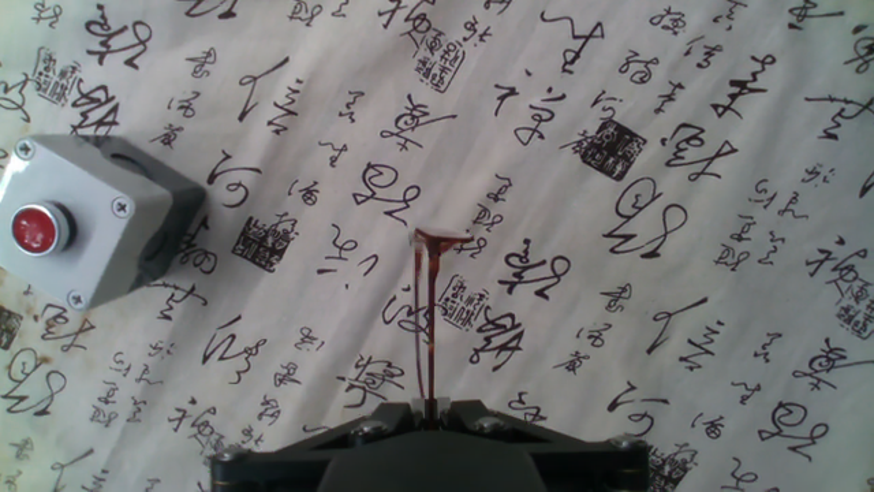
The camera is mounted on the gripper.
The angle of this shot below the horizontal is 79 deg.
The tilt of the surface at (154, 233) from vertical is 0 deg.
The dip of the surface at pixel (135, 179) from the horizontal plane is 90 deg.
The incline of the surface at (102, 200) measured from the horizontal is 3 deg.
